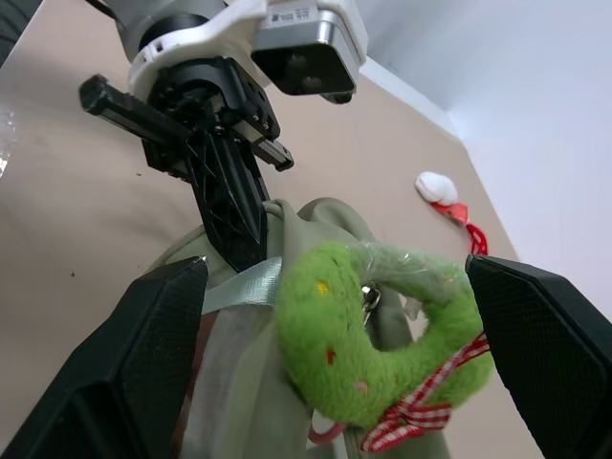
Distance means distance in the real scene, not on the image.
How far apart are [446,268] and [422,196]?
481 mm

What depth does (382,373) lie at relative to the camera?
116 millimetres

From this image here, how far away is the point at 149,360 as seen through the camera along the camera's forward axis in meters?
0.07

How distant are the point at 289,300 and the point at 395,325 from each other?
0.06 m

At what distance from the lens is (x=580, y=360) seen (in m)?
0.06

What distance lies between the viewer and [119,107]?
134 millimetres

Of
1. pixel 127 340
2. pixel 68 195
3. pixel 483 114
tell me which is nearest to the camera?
pixel 127 340

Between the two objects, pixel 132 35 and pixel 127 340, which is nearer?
pixel 127 340

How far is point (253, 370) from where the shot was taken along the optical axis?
0.378 feet

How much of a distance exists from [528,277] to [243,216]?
0.10 metres

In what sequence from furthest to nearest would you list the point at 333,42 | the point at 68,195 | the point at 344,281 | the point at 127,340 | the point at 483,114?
the point at 483,114 > the point at 68,195 > the point at 333,42 > the point at 344,281 > the point at 127,340

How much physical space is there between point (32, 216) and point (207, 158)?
0.14m

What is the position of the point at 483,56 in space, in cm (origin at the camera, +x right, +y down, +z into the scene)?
(40.7, -38.5, 83.6)

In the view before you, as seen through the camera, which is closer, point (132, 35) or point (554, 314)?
point (554, 314)

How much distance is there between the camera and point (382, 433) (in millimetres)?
119

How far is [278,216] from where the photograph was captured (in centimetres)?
15.3

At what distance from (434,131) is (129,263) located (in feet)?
2.50

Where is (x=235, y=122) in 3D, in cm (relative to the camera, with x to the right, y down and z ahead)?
(-2.8, -4.6, 16.3)

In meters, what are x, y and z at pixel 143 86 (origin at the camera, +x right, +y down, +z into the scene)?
(-0.070, -0.064, 0.168)

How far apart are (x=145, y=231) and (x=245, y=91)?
14.4 cm

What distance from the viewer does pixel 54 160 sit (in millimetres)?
249

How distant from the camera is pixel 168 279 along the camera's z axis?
0.08 meters

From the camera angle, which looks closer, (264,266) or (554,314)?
(554,314)
